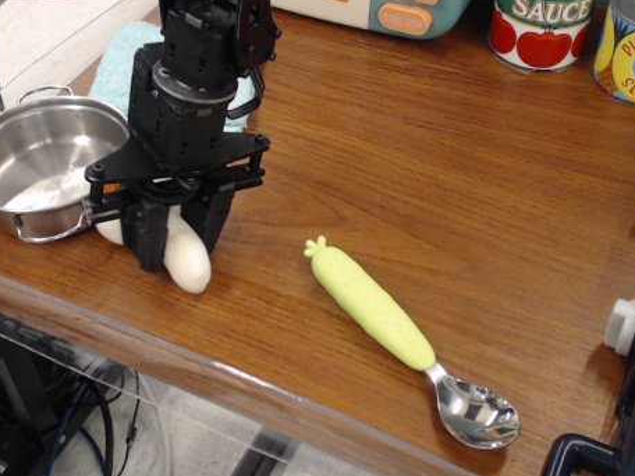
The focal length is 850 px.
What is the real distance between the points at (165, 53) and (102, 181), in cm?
6.6
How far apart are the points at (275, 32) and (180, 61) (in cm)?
4.8
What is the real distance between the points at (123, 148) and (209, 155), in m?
0.04
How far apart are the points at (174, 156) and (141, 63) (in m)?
0.05
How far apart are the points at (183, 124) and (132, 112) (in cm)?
4.4
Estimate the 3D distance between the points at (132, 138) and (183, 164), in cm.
3.3
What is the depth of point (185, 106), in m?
0.38
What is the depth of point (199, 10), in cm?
37.6
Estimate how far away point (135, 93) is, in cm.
41.8
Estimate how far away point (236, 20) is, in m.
0.36
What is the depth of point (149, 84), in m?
0.40
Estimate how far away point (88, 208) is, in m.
0.40
